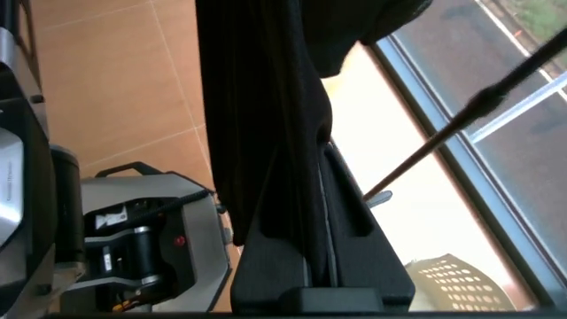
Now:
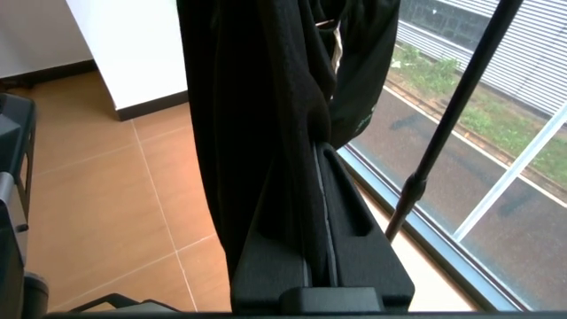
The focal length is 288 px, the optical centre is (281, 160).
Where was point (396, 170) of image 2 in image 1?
[439, 70]
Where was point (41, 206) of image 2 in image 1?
[54, 66]
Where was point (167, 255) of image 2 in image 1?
[187, 130]
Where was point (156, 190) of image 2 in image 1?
[172, 61]
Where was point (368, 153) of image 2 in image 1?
[410, 45]
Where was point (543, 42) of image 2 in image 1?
out of view
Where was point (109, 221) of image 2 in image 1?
[126, 89]
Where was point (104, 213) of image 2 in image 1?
[121, 81]
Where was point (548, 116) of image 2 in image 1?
out of view
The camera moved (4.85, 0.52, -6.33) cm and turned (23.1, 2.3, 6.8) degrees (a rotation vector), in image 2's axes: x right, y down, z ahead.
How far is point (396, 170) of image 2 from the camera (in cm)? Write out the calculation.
In image 1: (439, 70)
Lens distortion: small
Without the rotation = (439, 70) rotated by (-23.1, -2.3, -6.8) degrees = (412, 173)
Shift in x = 412 - 396 = 16 px
Pixels from centre = 412 - 281 = 131 px
Depth = (focal length * move right - pixels from centre * move ahead) / shift = (288 * 4.85 - 131 * (-6.33)) / 16 = (1396.8 - (-829.23)) / 16 = 2226.03 / 16 = 139.1 cm
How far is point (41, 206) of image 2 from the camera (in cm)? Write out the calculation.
In image 1: (54, 66)
Lens distortion: small
Without the rotation = (54, 66) rotated by (-23.1, -2.3, -6.8) degrees = (39, 212)
Shift in y = 212 - 206 = 6 px, too small to triangulate
Depth: about 133.8 cm
